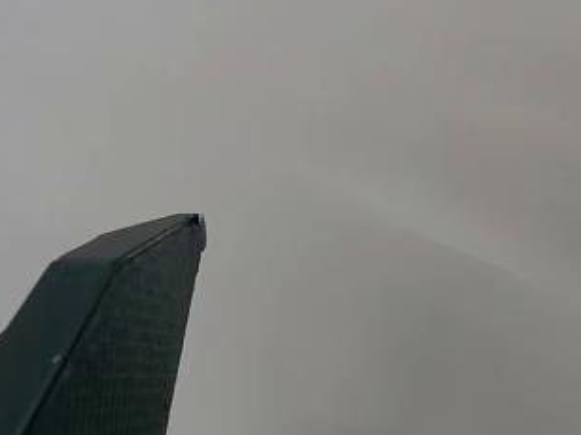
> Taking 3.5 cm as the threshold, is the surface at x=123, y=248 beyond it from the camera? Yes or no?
yes
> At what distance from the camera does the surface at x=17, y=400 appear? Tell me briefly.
6.4 cm.
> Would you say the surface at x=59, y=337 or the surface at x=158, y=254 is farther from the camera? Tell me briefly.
the surface at x=158, y=254
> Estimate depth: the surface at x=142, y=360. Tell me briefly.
Roughly 8.2 cm from the viewpoint.
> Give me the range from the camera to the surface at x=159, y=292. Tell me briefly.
Somewhere near 8.8 cm.
